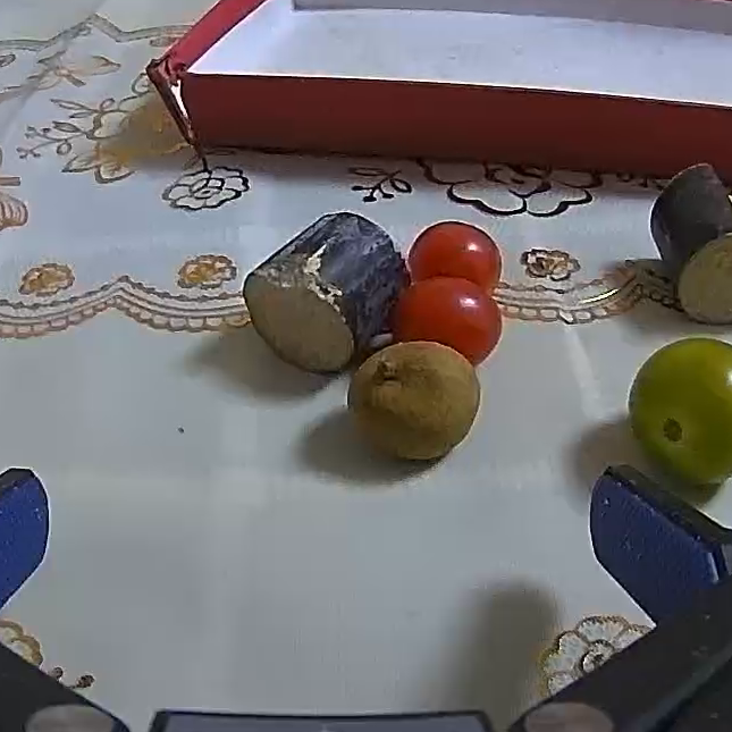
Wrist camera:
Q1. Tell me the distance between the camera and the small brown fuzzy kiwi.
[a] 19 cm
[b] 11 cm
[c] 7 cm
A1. [a] 19 cm

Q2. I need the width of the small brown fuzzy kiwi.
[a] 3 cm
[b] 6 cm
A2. [a] 3 cm

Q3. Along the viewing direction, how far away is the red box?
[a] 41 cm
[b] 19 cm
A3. [a] 41 cm

